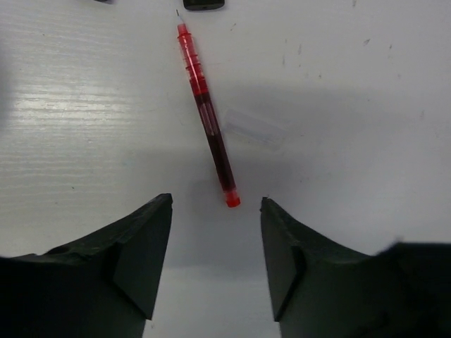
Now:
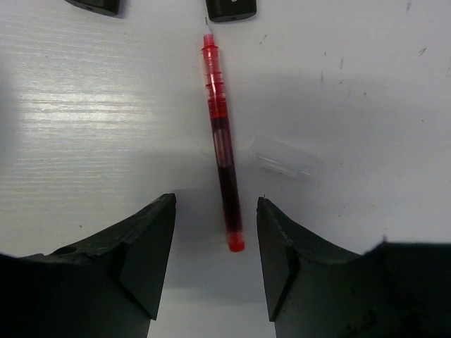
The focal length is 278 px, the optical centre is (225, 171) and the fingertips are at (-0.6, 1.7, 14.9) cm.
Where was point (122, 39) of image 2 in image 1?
[110, 22]
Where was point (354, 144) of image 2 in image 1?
[311, 118]
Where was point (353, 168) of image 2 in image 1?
[311, 140]
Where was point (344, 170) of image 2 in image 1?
[304, 141]
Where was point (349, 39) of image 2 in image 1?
[305, 29]
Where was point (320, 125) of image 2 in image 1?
[283, 102]
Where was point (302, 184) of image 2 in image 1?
[268, 152]
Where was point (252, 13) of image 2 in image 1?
[221, 3]
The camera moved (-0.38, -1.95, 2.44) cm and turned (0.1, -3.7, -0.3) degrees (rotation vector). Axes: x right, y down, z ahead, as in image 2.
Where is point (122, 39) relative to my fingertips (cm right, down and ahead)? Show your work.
In image 1: (110, 22)
Lens distortion: small, but the point shifts too little to triangulate reliably
Depth ≈ 13.3 cm
Right of the camera = (x − centre x) × depth ÷ focal length = (122 − 225) × 13.3 ÷ 278 = -4.9 cm
Down from the camera = (y − centre y) × depth ÷ focal length = (39 − 171) × 13.3 ÷ 278 = -6.3 cm
Offset = (right, down, depth) − fingertips = (-4.9, -6.3, 13.3) − (-0.6, 1.7, 14.9) = (-4.3, -8.0, -1.6) cm
Between the fingers? no
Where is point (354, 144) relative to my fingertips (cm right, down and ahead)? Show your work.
In image 1: (311, 118)
Lens distortion: small
With the camera's turn undone = (311, 118) rotated by (-0.1, 3.7, 0.3) degrees = (331, 118)
Shift in y = 118 − 144 = -26 px
Pixels from centre = 118 − 171 = -53 px
Depth = (focal length × move down − pixels from centre × move ahead) ÷ shift = (278 × (-1.95) − (-53) × 2.44) ÷ (-26) = (-542.1 − (-129.32)) ÷ (-26) = -412.78 ÷ (-26) = 15.9 cm
Right of the camera = (x − centre x) × depth ÷ focal length = (354 − 225) × 15.9 ÷ 278 = 7.4 cm
Down from the camera = (y − centre y) × depth ÷ focal length = (144 − 171) × 15.9 ÷ 278 = -1.5 cm
Offset = (right, down, depth) − fingertips = (7.4, -1.5, 15.9) − (-0.6, 1.7, 14.9) = (8.0, -3.2, 1.0) cm
Between the fingers? no
